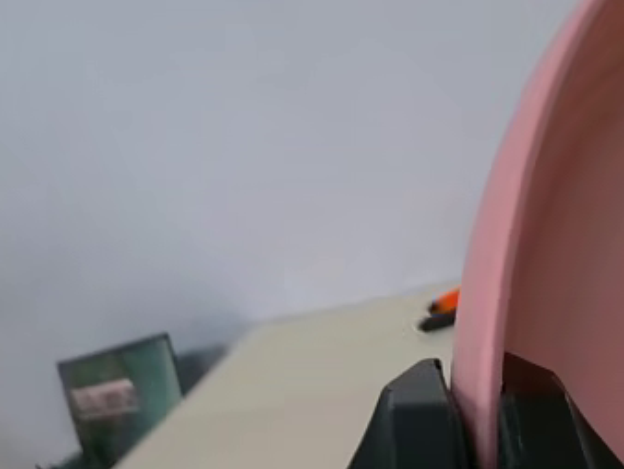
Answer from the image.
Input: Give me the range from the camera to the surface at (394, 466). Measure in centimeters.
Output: approximately 6.7 centimeters
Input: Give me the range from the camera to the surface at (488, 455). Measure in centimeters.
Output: approximately 7.1 centimeters
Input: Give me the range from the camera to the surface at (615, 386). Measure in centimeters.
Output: approximately 12.2 centimeters
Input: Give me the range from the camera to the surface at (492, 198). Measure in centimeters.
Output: approximately 8.6 centimeters
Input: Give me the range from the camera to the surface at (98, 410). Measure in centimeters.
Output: approximately 115.4 centimeters
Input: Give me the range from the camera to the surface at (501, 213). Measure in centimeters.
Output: approximately 8.0 centimeters
